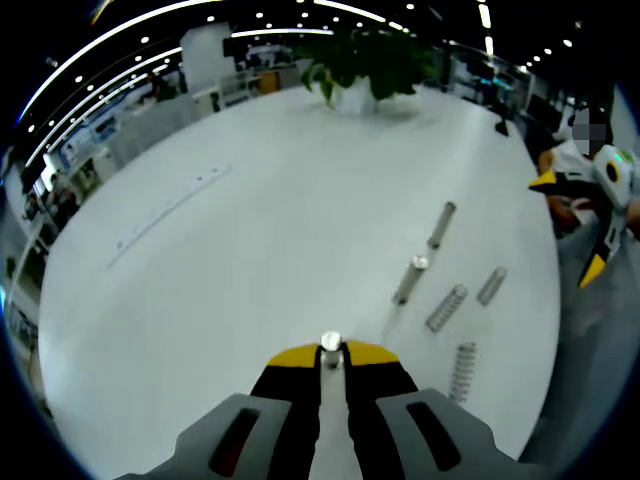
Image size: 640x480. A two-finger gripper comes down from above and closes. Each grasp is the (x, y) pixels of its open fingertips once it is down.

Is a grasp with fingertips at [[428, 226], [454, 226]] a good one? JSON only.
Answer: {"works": true}

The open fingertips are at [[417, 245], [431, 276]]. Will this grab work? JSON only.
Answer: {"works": false, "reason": "misses"}

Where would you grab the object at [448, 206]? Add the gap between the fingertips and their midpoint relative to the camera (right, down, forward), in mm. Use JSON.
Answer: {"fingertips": [[435, 215], [447, 239]], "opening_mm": 33, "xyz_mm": [118, -18, 194]}

